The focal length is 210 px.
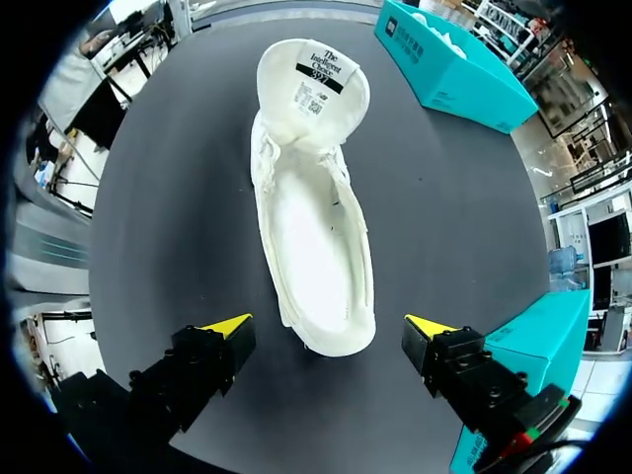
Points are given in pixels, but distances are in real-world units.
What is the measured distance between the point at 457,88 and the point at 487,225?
0.808 feet

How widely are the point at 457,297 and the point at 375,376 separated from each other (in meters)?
0.153

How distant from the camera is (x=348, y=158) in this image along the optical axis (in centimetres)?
25.7

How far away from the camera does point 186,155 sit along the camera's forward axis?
233 millimetres

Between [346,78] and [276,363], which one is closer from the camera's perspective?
[346,78]

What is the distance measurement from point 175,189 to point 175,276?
120 millimetres

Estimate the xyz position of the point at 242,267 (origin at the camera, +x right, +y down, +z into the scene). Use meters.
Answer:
(-0.098, 0.027, 0.219)

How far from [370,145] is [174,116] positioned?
13.91 inches

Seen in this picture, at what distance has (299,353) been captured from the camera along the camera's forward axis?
8.25 inches

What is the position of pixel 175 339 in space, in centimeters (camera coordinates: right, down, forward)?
(-6.6, 4.1, 6.3)

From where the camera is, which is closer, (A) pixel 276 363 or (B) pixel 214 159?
(A) pixel 276 363

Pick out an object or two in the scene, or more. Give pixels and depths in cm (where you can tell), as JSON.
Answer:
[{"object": "white chunky-soled lace-up sneaker", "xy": [311, 227]}, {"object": "tongue", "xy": [314, 84], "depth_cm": 11.0}]

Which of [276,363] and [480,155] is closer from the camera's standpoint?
[276,363]

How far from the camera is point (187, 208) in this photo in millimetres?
221

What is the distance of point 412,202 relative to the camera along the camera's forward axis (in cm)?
25.6

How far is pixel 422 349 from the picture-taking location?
82 millimetres

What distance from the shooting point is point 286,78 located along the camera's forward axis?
0.357ft

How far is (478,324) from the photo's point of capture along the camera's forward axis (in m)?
0.239
